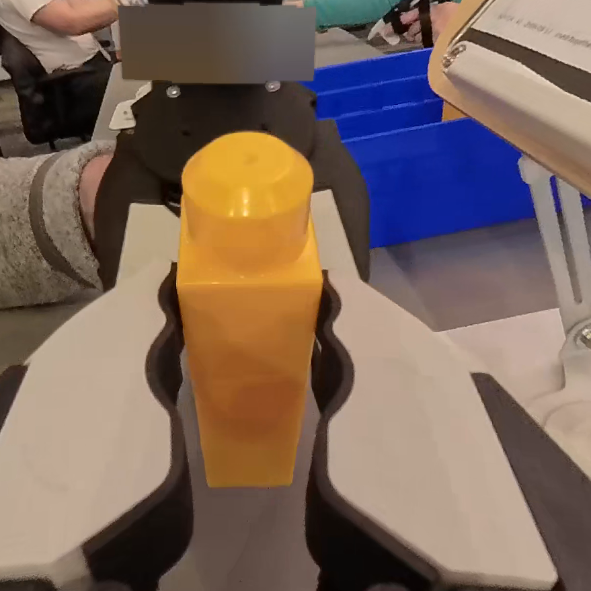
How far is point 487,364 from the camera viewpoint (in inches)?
13.27

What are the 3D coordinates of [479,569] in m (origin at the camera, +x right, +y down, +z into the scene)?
(0.021, 0.032, 0.066)

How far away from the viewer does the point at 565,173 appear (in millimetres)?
197

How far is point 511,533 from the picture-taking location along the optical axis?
0.070 meters

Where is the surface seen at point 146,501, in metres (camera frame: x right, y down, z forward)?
(-0.020, 0.027, 0.069)

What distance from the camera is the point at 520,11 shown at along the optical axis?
255 millimetres

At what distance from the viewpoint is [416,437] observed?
0.271ft

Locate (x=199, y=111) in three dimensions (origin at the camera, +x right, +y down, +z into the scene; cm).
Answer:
(-3.9, -7.3, 21.3)

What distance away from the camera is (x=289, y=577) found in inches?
9.41

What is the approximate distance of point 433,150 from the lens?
0.408m

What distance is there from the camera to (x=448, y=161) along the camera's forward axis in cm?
41.8

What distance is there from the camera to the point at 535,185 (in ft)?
0.859
